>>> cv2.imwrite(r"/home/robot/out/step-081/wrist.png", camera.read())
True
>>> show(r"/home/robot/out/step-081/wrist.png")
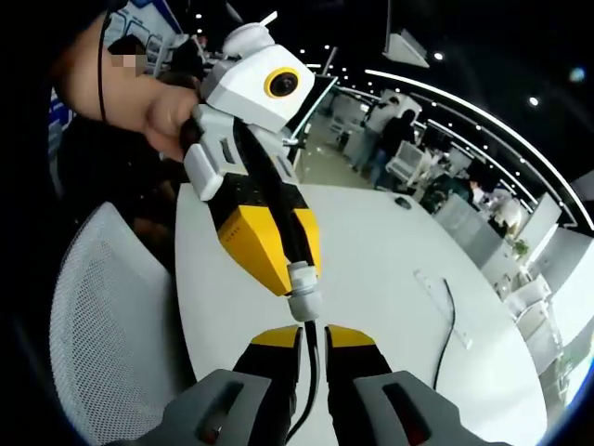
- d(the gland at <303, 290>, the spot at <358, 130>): 4287 millimeters.
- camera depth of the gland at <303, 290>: 100 millimeters.
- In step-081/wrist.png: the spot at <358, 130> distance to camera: 3656 millimeters.
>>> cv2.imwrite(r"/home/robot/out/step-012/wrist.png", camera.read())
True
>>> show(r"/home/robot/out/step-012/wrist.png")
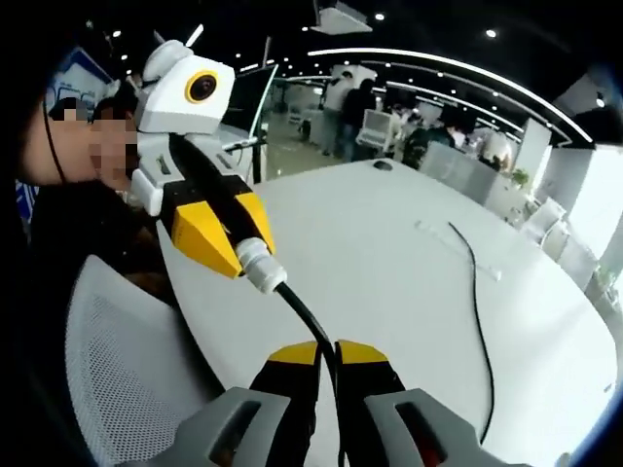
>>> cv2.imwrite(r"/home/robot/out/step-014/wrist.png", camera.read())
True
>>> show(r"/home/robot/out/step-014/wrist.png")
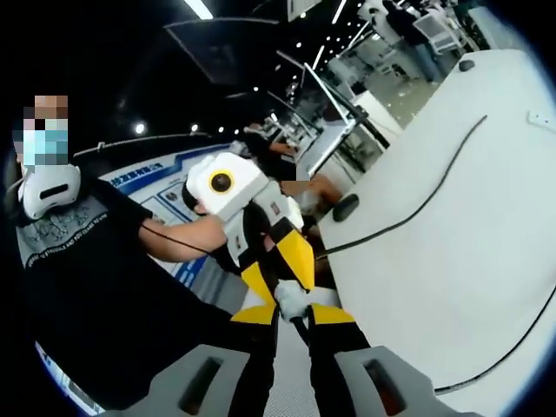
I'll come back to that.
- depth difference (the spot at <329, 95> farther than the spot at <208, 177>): 282 millimeters.
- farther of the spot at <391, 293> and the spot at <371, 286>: The spot at <371, 286>.
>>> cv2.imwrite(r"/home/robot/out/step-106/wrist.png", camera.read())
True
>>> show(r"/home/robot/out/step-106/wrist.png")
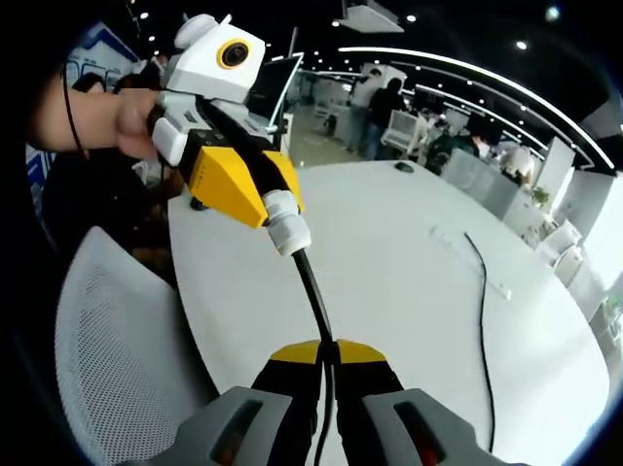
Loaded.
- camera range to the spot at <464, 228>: 578 millimeters.
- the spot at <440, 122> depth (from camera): 2914 millimeters.
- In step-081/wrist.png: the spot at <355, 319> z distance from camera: 339 millimeters.
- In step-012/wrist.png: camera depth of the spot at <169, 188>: 84 millimeters.
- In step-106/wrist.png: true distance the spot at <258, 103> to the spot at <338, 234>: 540 millimeters.
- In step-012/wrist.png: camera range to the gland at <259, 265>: 96 millimeters.
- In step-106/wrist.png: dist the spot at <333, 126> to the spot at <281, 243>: 4574 millimeters.
